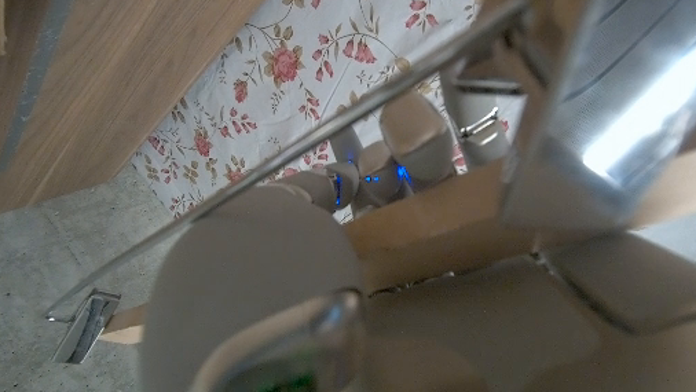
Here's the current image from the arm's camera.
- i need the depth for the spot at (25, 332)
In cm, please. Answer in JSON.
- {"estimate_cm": 66.8}
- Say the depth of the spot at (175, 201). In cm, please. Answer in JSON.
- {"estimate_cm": 85.0}
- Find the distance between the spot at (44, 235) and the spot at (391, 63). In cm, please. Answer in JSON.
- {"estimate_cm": 84.7}
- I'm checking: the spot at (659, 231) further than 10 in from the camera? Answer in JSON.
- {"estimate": true}
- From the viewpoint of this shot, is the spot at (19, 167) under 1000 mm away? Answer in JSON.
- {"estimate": true}
